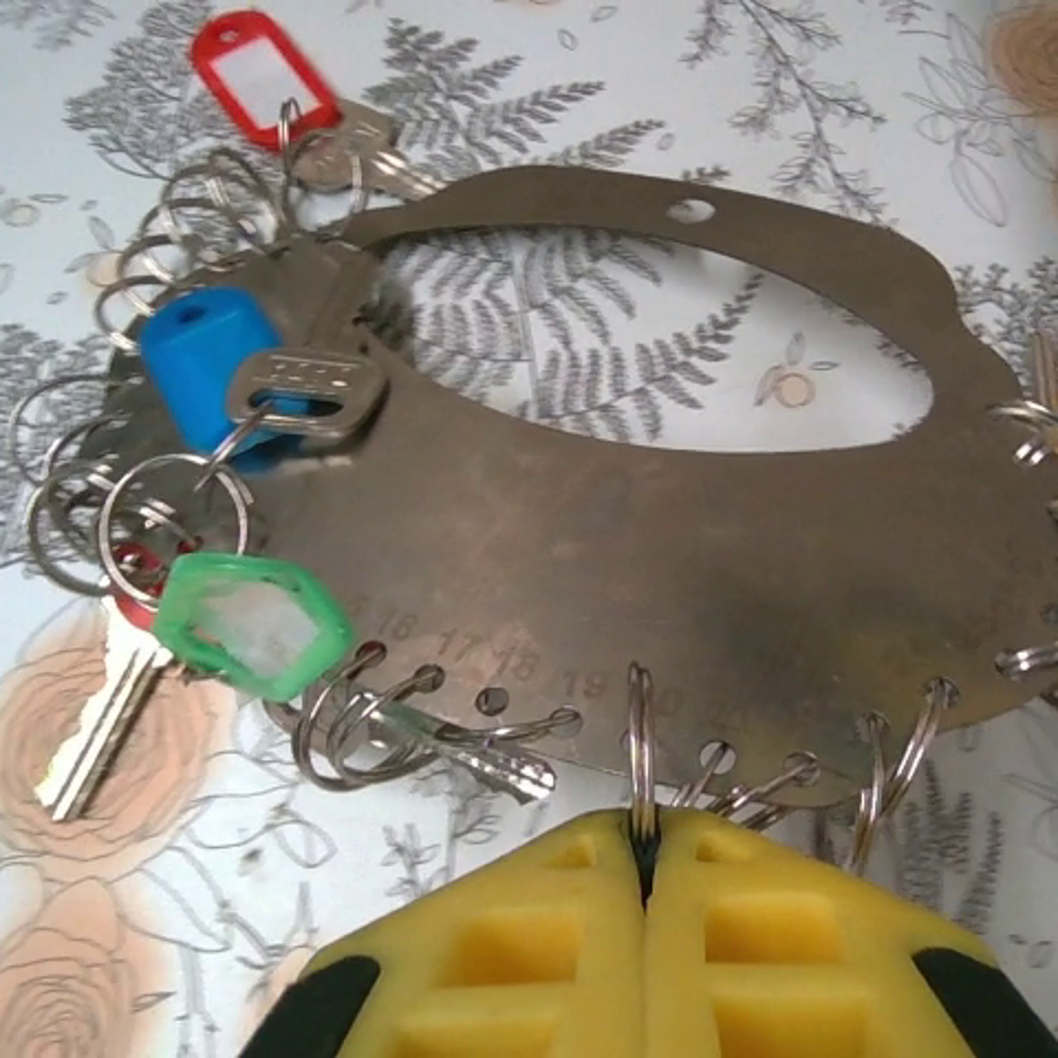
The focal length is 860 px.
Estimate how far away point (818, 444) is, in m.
0.166
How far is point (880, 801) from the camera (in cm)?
12.0
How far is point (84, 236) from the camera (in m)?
0.181
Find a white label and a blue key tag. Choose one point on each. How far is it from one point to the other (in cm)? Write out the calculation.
White label: at (256, 71), depth ≈ 19.8 cm
Blue key tag: at (197, 340), depth ≈ 14.8 cm
Difference across the image ≈ 7.4 cm
Depth difference = 19.8 − 14.8 = 5.0 cm
Straight-line distance = √(difference across the image² + depth difference²) = √(7.4² + 5.0²) = 8.9 cm
